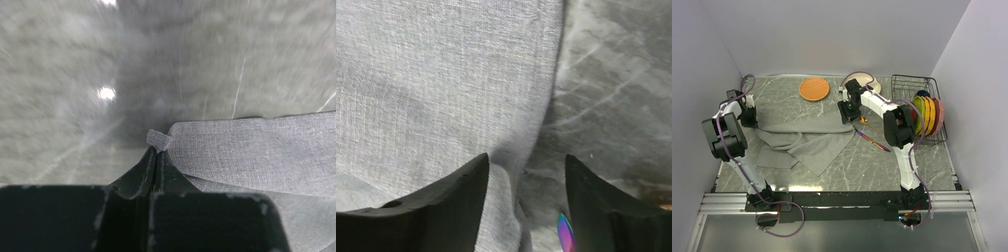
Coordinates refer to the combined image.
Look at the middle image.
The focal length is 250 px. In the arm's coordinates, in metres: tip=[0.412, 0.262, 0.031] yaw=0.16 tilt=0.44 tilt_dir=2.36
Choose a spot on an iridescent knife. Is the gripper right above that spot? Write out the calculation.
Iridescent knife: pixel (564, 232)
Where the gripper would land: (530, 153)
Error right in the image ≈ 0.026 m
Error up in the image ≈ -0.071 m
Image right, in the arm's axes = (cos(yaw), sin(yaw)) = (cos(0.16), sin(0.16)) = (0.987, 0.159)
Image up, in the arm's axes = (-sin(yaw), cos(yaw)) = (-0.159, 0.987)
Move = error right * image right + error up * image up = 0.026 * (0.987, 0.159) + (-0.071) * (-0.159, 0.987) = (0.037, -0.066) m
Target = tip + move = (0.412, 0.262) + (0.037, -0.066) = (0.449, 0.196) m
Length of the move = sqrt(0.037^2 + (-0.066)^2) = 0.076 m
Lined up (within 0.02 m)? 0.076 >= 0.02, so no
